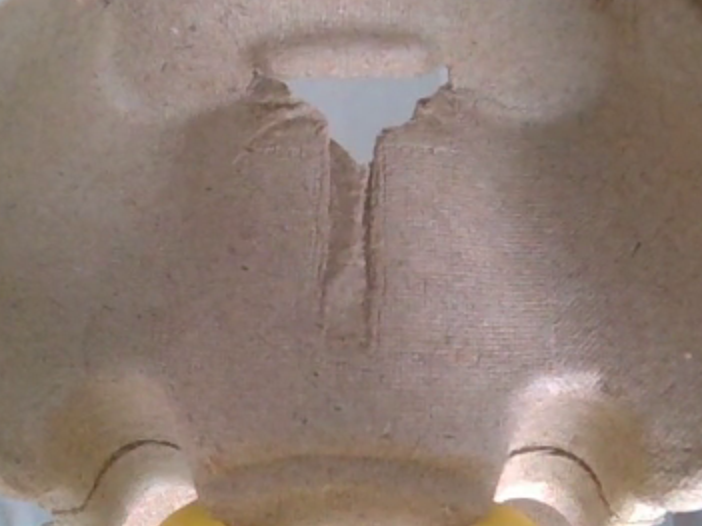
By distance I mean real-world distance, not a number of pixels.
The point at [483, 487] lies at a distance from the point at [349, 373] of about 3.0cm.
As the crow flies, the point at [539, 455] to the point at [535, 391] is 1.3cm.
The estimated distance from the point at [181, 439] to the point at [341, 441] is 2.9cm.
